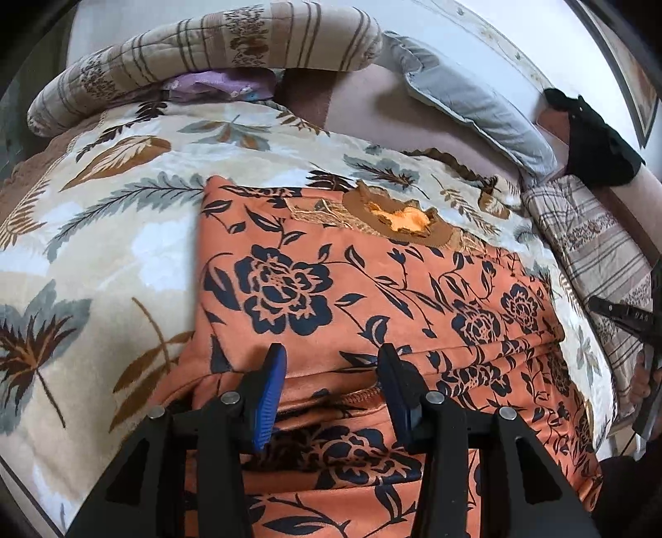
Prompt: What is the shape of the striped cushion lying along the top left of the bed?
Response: Long, rounded and curved

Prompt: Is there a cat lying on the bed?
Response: No, there isn't

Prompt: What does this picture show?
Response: Black gripper jaws reach toward an orange garment with a dark floral pattern, spread on a bed with a leaf-print cover and several pillows behind it.

Prompt: In this picture, how far from the camera is the purple cloth at pixel (215, 83)? Give it in millimetres. Leave out the unit.
Response: 297

Prompt: Can you see whether the grey pillow at pixel (468, 108) or the orange garment at pixel (372, 290) is farther from the camera?
Response: grey pillow

